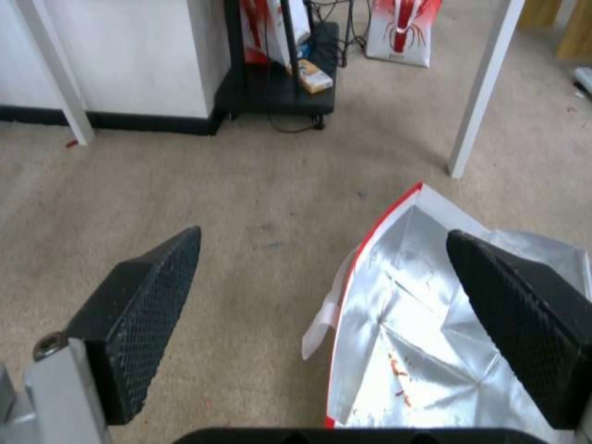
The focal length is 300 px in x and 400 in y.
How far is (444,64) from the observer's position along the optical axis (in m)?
1.398

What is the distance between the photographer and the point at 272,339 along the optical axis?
1.992ft

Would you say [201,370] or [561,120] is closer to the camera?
[201,370]

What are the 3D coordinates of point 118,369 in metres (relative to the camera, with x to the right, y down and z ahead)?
(-0.041, 0.025, 0.067)

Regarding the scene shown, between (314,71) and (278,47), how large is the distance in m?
0.145

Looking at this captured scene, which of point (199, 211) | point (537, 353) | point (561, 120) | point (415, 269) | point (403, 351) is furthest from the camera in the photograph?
point (561, 120)

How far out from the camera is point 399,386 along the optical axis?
54.4 cm

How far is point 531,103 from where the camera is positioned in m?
1.178

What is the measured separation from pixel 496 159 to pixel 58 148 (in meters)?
1.467

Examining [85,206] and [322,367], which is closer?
[322,367]

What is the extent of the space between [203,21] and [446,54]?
3.845 ft

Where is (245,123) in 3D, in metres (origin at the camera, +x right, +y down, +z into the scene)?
(-0.190, -0.281, 1.094)

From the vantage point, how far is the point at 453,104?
1.174 meters

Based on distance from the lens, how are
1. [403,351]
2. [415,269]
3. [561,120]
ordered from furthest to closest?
[561,120] > [403,351] > [415,269]

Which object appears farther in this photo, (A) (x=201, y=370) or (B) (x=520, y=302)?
(A) (x=201, y=370)

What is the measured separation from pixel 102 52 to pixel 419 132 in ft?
3.504

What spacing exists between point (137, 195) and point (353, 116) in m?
0.764

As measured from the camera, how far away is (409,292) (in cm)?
51.9

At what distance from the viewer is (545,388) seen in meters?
0.076

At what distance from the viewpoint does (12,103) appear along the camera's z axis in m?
1.072

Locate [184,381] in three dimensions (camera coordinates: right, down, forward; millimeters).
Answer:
(-210, 217, 551)

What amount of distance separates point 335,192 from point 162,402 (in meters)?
0.583

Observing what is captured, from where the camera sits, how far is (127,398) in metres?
0.071
